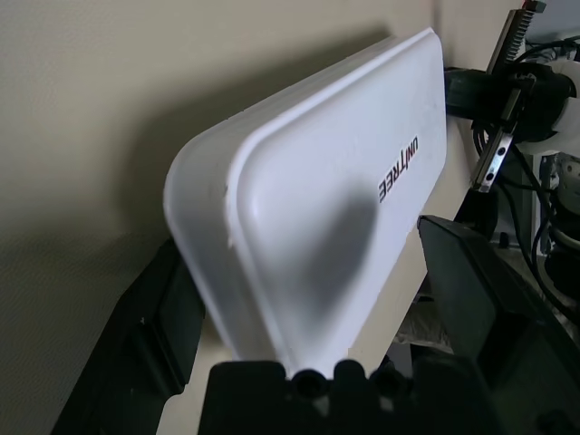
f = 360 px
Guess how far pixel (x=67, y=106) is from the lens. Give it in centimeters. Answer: About 9 cm.
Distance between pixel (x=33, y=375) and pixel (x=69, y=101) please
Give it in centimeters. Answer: About 7 cm.
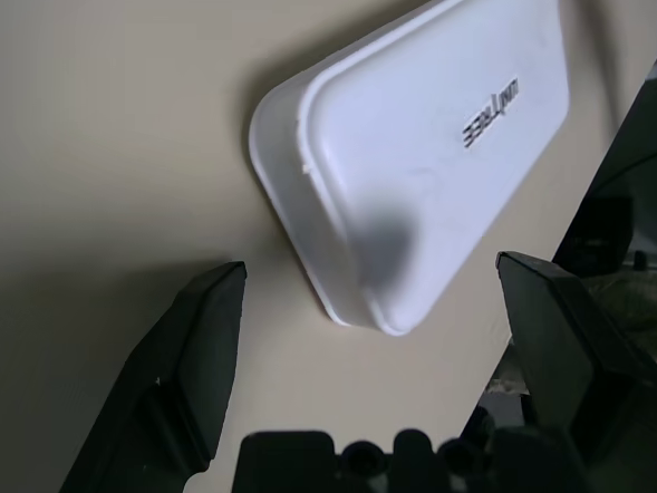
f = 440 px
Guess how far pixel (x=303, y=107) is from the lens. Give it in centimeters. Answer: About 11 cm.
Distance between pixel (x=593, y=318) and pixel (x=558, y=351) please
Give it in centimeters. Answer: About 1 cm.
